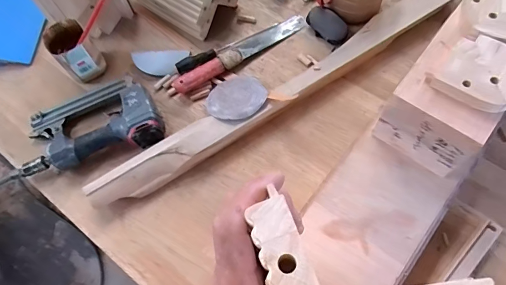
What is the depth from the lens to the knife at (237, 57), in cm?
71.7
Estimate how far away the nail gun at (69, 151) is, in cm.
65.9
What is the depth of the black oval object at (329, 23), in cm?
73.5
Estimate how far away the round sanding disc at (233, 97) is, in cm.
66.9
